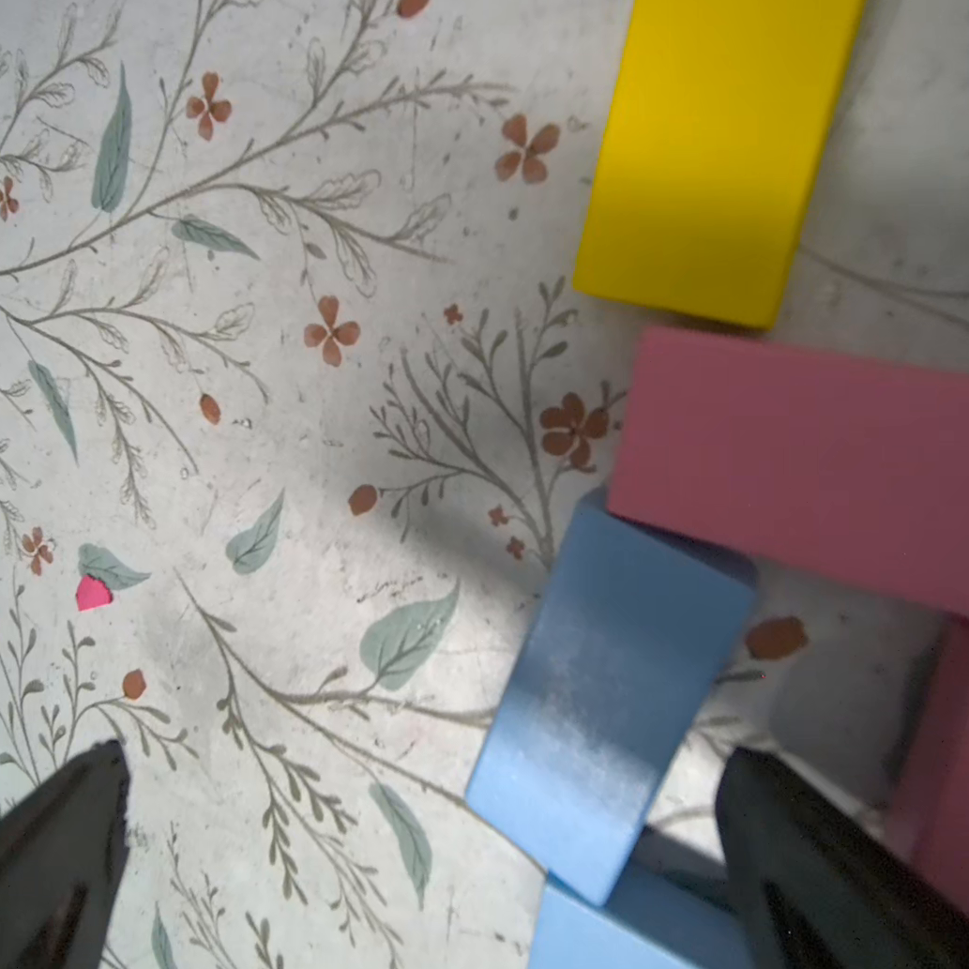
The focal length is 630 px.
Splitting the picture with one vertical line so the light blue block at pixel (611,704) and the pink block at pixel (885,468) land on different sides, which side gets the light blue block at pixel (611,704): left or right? left
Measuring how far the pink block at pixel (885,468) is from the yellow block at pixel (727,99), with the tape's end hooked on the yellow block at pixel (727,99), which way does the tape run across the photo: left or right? right
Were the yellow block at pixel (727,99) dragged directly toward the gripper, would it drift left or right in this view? left
